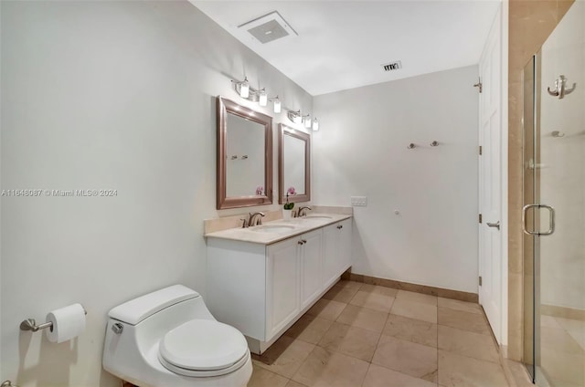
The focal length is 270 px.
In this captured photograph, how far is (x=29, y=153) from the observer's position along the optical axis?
111 centimetres

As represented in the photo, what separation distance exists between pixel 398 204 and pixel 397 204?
0.06ft

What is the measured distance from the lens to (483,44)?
230 cm

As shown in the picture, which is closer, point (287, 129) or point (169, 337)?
point (169, 337)

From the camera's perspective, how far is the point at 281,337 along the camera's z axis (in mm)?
2096

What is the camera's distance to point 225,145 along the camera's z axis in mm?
2072

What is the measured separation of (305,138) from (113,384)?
9.12ft

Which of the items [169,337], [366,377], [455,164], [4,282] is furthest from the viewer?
[455,164]

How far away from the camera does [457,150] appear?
2725 millimetres

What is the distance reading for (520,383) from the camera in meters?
1.51

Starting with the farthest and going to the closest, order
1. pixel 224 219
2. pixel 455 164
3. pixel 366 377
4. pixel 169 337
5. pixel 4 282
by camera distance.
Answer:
pixel 455 164
pixel 224 219
pixel 366 377
pixel 169 337
pixel 4 282

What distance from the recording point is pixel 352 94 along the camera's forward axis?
10.7ft

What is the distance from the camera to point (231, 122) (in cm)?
217

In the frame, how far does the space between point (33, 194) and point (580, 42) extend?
2.71 m

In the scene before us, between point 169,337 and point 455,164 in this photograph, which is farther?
point 455,164

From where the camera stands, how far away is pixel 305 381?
1617mm

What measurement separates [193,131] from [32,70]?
0.84 m

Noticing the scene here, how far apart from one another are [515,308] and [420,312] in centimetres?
91

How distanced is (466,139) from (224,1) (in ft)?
8.20

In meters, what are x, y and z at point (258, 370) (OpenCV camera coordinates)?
(-0.22, 1.15, 1.73)

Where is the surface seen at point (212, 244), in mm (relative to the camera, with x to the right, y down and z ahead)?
(-581, 368, 1930)

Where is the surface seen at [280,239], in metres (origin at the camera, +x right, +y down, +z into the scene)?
(-0.08, 0.31, 1.78)

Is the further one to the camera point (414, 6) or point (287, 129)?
point (287, 129)
